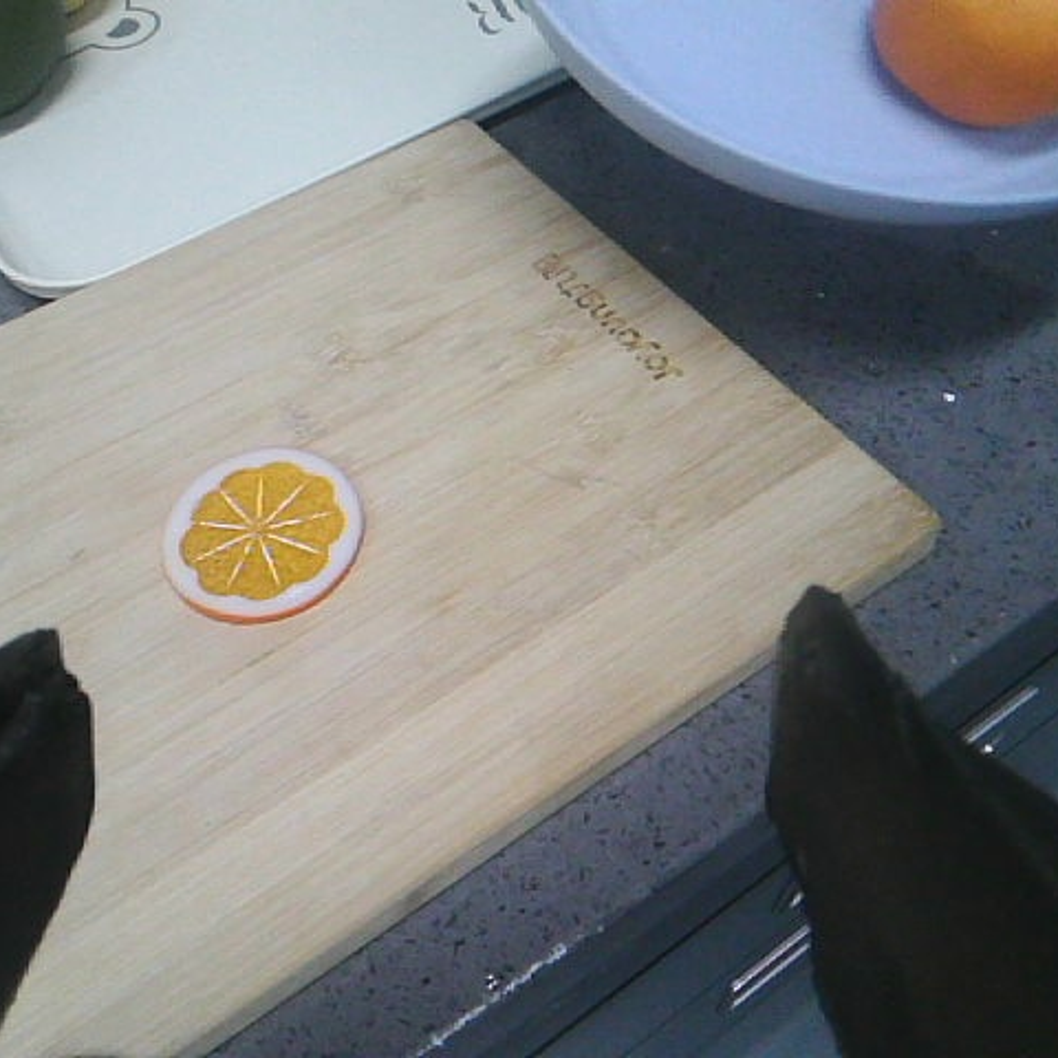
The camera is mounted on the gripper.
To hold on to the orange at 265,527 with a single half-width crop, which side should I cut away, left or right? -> Right.
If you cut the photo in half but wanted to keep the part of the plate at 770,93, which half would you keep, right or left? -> Right.
